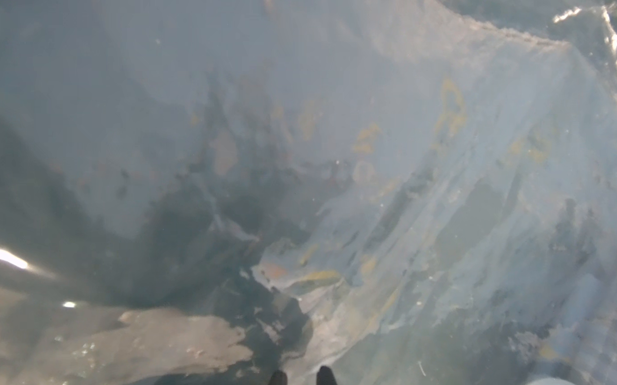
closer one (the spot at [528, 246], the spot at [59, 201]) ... the spot at [59, 201]
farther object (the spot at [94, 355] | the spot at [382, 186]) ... the spot at [382, 186]
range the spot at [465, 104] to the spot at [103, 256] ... 12.4 cm
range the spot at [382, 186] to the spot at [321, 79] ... 3.9 cm
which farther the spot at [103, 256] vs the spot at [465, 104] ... the spot at [465, 104]
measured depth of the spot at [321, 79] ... 8.7 cm
